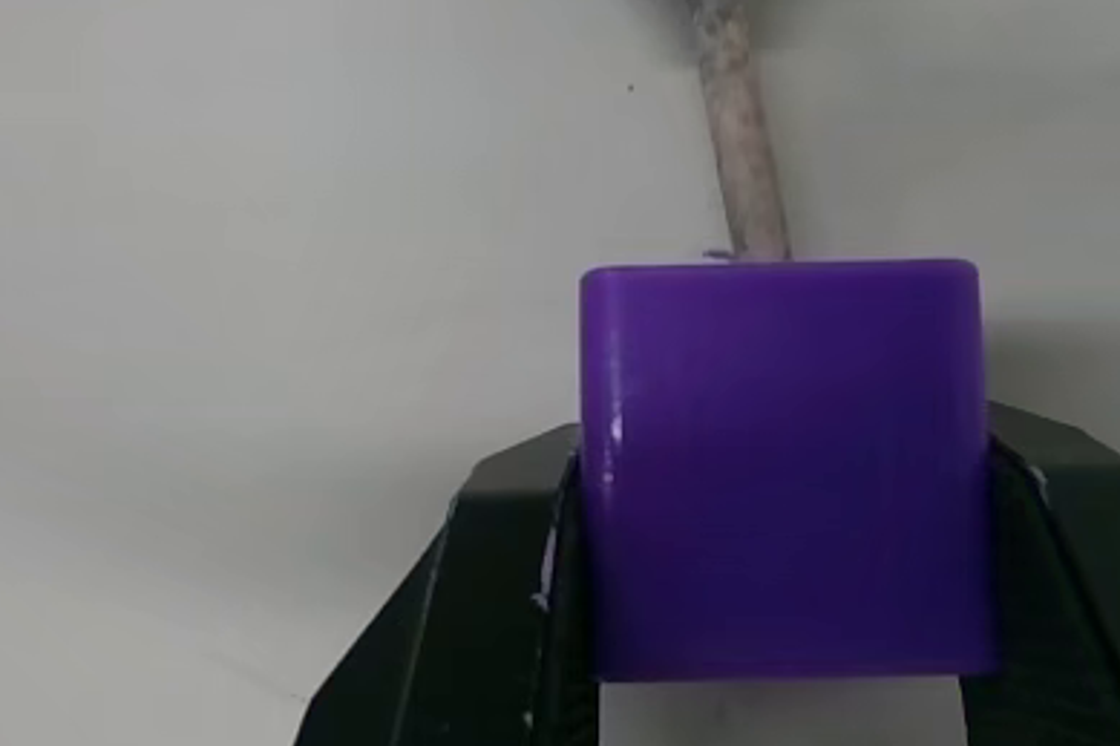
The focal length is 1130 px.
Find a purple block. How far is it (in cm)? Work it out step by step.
Pixel: (781, 416)
Opposite edges: (781, 267), (791, 675)
Apparent size = sqrt((791 - 781)**2 + (675 - 267)**2) = 408 px
Real size ~ 2.9 cm
Distance from the camera = focal length * real size / apparent size = 1130 * 2.9 / 408 = 8.0 cm
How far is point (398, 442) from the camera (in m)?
0.107
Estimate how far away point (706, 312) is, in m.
0.081
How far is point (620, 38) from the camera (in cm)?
11.0
